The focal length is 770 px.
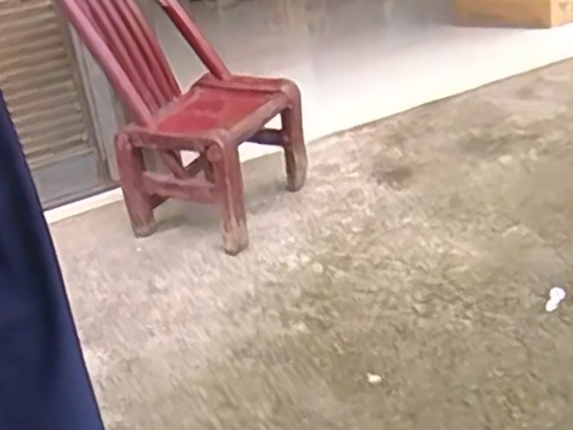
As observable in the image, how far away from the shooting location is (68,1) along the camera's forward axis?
4.298ft

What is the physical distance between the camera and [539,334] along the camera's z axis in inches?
43.74

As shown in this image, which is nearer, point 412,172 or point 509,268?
point 509,268

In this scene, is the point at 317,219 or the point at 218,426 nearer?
the point at 218,426

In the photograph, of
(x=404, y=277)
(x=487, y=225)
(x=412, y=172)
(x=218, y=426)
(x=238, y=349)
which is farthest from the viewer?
(x=412, y=172)

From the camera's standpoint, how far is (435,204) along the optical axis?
146.9 cm

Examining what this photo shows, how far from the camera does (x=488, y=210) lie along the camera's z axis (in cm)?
144.3

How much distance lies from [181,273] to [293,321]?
0.246 metres

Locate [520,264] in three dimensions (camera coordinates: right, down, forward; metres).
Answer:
(0.377, 0.082, 1.268)

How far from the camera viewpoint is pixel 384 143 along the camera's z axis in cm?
170.0

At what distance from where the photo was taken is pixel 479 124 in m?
1.782

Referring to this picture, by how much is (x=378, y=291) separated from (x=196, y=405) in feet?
1.165

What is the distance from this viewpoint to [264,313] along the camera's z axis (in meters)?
1.194

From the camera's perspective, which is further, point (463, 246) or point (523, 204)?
point (523, 204)

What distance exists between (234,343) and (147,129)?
1.374ft

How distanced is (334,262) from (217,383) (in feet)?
1.122

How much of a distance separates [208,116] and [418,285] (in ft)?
1.681

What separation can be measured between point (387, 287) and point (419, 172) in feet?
1.426

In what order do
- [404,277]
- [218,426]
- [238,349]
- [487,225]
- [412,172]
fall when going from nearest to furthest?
1. [218,426]
2. [238,349]
3. [404,277]
4. [487,225]
5. [412,172]

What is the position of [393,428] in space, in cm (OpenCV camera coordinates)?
(13.4, 26.9, 96.3)

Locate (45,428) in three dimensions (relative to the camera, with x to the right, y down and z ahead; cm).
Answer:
(-13.4, 11.8, 41.3)

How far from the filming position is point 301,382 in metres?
1.048

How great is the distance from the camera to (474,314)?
116.1cm
